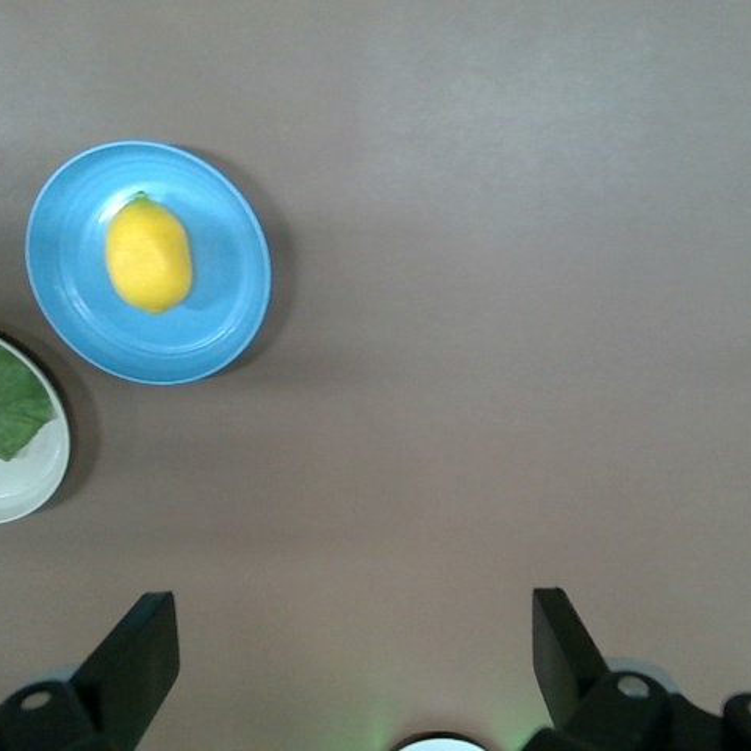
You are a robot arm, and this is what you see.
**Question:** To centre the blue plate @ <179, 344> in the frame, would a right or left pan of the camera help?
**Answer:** Left.

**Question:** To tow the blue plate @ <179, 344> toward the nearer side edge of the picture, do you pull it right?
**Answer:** No.

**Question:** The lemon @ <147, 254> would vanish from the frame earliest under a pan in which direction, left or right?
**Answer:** Right.

